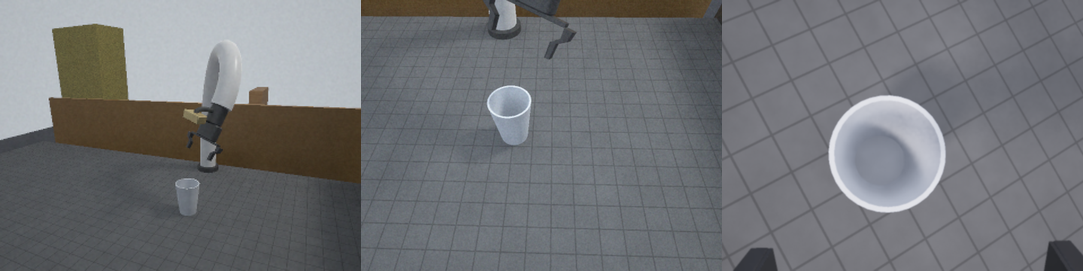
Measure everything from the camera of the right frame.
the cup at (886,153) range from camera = 282 mm
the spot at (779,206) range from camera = 268 mm
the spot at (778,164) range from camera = 272 mm
